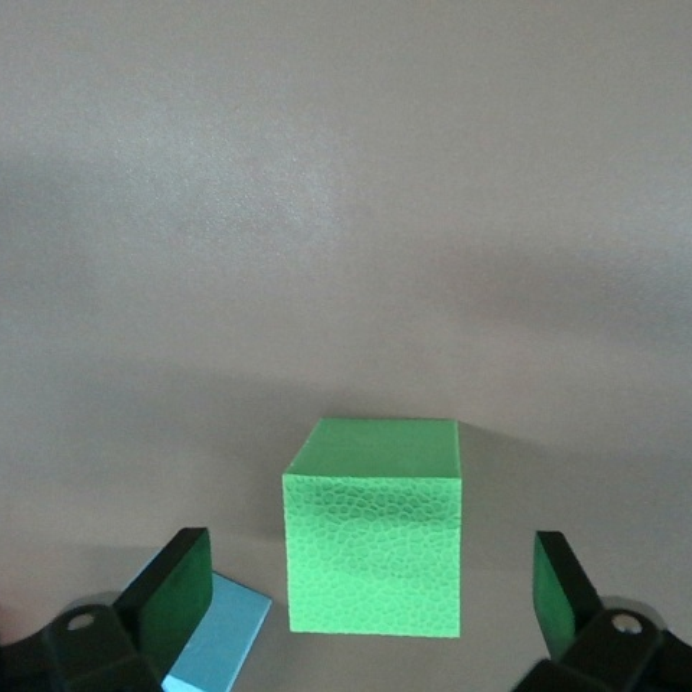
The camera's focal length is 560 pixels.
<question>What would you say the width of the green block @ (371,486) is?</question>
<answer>Around 5.9 cm across.</answer>
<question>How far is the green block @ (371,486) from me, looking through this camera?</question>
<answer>I'd estimate 18.6 cm.</answer>
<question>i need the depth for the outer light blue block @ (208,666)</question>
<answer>21.9 cm from the camera.</answer>
